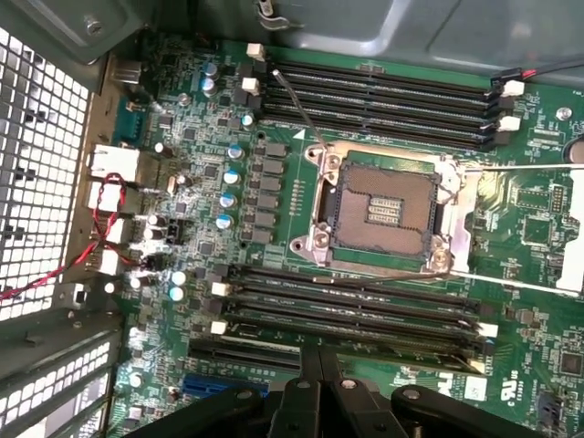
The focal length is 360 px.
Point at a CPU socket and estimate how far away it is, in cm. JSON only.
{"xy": [406, 214], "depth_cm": 21.2}
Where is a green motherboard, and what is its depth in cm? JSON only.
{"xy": [522, 379], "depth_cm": 20.8}
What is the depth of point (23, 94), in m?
0.141
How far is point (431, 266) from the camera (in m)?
0.208
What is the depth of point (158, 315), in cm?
21.4
